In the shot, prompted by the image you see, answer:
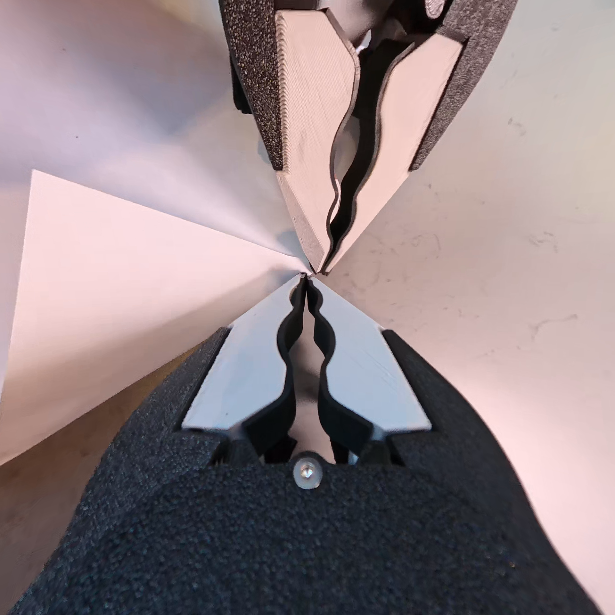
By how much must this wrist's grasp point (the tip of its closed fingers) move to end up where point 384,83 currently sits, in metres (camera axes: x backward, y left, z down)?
(0.066, -0.026, -0.061)

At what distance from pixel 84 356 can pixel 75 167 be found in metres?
0.109

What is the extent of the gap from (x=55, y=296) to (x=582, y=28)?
1.320ft

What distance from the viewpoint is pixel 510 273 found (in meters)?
0.177

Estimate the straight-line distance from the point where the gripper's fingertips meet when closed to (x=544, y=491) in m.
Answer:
0.201

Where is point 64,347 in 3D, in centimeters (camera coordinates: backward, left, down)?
(-9.9, 9.3, 1.5)

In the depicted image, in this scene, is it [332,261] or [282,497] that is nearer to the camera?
[282,497]

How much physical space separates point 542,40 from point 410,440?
0.319 meters

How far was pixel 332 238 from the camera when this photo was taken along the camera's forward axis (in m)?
0.127

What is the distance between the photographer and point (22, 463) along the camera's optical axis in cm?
12.3

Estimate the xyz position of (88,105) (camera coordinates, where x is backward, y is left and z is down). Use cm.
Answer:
(-14.4, 12.3, -11.3)

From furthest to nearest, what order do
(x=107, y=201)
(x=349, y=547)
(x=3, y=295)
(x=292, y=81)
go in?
(x=3, y=295) → (x=107, y=201) → (x=292, y=81) → (x=349, y=547)

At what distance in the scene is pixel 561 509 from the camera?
16.5 centimetres

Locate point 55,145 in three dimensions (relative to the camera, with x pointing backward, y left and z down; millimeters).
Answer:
(-140, 136, -87)

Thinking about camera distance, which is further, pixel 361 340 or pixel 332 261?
pixel 332 261

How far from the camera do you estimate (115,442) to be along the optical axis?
2.38 inches

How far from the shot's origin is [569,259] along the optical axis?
7.30 inches

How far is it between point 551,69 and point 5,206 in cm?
37.5

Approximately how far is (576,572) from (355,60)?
0.299m

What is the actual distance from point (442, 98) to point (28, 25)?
0.737 ft

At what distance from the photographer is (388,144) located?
102 millimetres

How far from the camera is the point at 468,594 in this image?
38 millimetres

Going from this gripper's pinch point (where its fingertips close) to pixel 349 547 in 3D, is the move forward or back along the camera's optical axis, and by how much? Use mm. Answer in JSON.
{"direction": "back", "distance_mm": 110}

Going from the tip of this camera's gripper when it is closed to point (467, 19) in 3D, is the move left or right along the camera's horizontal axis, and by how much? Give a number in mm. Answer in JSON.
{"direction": "right", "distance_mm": 50}

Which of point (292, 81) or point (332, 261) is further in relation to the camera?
point (332, 261)

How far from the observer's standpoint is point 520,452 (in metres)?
0.165

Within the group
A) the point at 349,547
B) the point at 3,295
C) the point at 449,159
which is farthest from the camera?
the point at 449,159
